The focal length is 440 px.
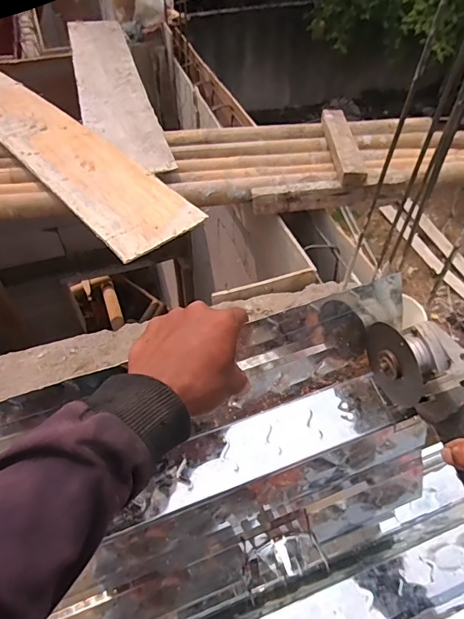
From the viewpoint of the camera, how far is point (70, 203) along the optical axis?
0.932m

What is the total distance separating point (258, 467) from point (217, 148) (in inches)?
37.11

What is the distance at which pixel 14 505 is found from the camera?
0.724 ft

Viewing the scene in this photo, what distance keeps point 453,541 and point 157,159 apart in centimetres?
95.8

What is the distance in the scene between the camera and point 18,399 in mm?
341

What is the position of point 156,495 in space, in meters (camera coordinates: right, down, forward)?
(-0.068, 0.167, 0.392)

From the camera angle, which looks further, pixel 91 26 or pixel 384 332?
pixel 91 26

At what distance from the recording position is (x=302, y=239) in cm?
115.5

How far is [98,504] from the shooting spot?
0.239m

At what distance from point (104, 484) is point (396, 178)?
0.991 m

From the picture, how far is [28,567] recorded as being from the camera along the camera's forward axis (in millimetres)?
204

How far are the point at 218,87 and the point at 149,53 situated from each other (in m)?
0.360

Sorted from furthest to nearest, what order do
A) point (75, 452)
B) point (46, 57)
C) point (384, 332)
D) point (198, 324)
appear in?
1. point (46, 57)
2. point (384, 332)
3. point (198, 324)
4. point (75, 452)

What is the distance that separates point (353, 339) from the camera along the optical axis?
447mm

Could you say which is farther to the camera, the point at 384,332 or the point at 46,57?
the point at 46,57

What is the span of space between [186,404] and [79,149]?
956 millimetres

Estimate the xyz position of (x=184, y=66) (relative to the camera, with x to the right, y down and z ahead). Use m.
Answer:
(-0.197, -1.013, 1.823)

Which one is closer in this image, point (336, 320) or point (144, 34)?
point (336, 320)

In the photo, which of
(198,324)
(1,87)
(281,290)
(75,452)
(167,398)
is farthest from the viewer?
(1,87)

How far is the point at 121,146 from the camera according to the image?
43.94 inches

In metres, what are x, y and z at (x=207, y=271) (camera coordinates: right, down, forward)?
(-0.123, -0.188, 2.175)

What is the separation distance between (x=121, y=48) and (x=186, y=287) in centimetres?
133.4

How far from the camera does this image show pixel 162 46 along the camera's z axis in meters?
1.758
